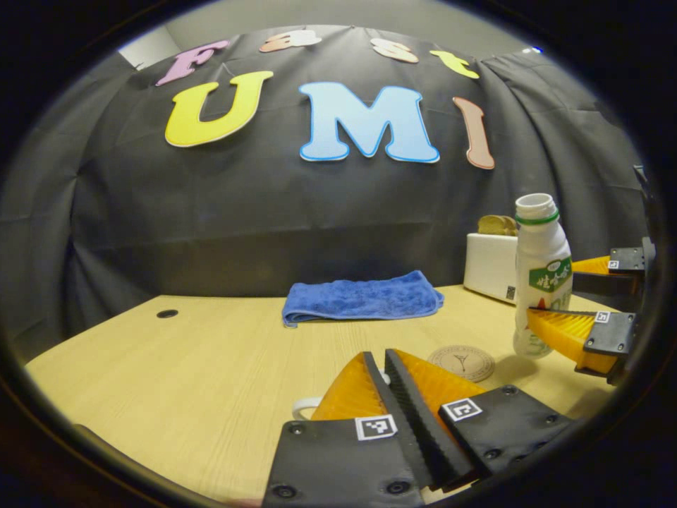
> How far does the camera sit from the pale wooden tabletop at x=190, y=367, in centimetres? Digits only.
23.1
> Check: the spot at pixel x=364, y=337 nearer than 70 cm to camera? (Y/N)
Y
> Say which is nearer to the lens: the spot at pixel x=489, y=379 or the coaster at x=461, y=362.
spot at pixel x=489, y=379
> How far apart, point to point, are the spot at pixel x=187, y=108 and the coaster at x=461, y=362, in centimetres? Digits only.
100.2
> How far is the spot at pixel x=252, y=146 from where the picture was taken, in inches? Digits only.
20.6
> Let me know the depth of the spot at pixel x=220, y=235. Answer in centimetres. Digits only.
53.6
